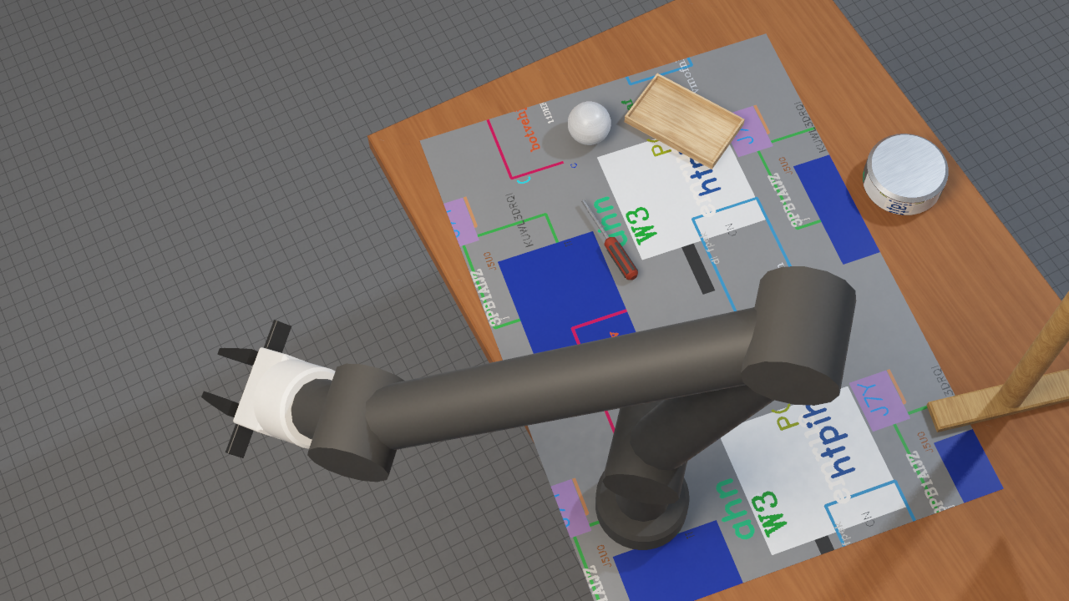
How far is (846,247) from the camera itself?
60.73 inches

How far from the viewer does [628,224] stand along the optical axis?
1559mm

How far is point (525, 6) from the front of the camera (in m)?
2.626

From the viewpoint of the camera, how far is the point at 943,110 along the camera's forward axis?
2.514 metres

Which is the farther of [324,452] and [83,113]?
[83,113]

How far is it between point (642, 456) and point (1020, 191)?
143.4 cm

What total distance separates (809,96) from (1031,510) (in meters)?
0.508

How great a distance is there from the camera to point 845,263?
1535 mm

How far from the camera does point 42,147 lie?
2514 mm

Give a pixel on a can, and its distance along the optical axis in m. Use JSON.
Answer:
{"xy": [905, 174], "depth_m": 1.541}

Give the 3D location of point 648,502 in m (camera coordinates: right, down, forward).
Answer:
(0.100, 0.177, 1.290)

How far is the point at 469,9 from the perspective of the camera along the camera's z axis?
8.611 ft

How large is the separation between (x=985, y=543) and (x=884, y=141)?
1.425 ft

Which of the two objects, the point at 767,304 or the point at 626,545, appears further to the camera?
the point at 626,545

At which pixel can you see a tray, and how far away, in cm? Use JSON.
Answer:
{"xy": [684, 121], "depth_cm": 161.1}

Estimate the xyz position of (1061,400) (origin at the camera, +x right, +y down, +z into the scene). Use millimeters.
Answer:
(520, 99, 1452)

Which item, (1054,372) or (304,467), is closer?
(1054,372)

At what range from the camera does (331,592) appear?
2.166m

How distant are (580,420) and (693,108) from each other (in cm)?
38.8
